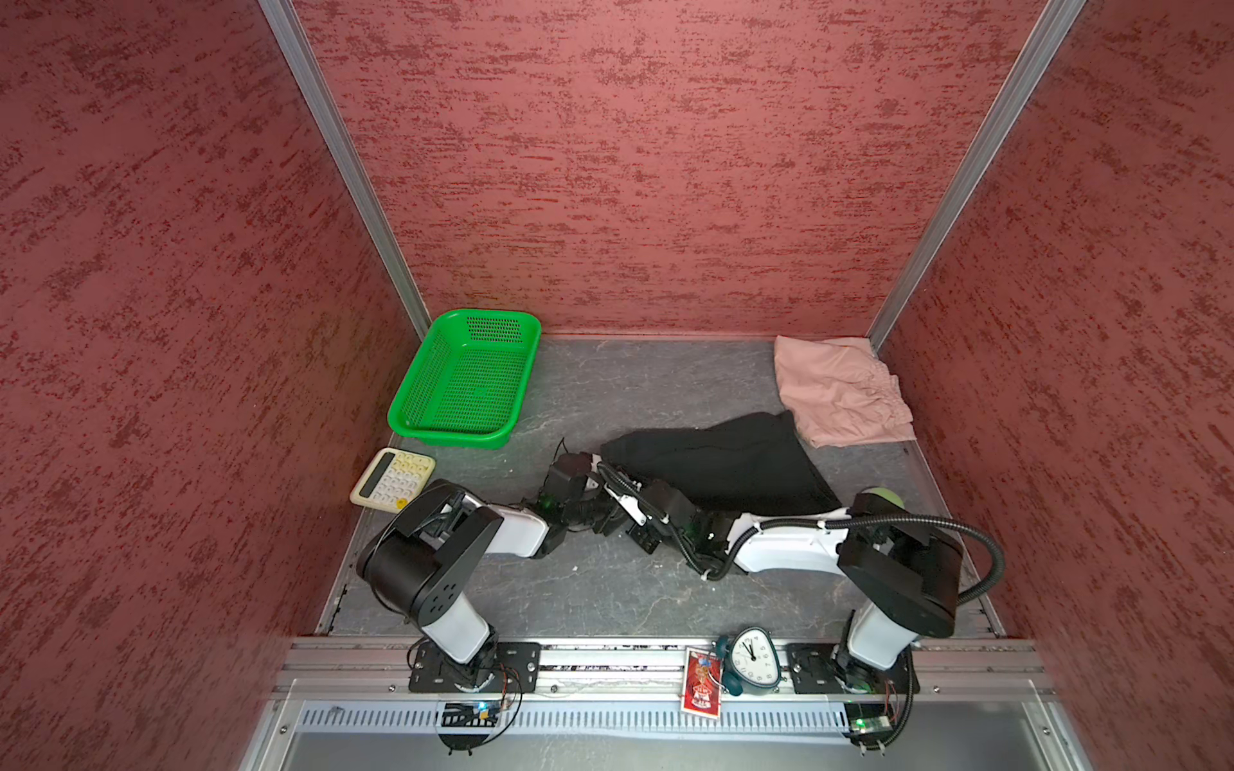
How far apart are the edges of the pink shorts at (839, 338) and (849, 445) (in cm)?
29.5
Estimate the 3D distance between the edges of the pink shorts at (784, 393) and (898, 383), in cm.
27.1
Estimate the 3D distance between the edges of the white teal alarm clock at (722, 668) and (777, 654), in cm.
9.2
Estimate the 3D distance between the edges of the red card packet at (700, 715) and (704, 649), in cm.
8.6
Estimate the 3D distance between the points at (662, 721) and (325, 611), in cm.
63.2
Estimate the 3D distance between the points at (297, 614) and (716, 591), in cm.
71.8
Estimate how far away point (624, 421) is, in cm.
107.1
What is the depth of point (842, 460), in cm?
101.3
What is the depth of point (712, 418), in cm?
107.9
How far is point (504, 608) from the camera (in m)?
0.815
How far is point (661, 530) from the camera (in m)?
0.687
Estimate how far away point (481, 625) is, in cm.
63.7
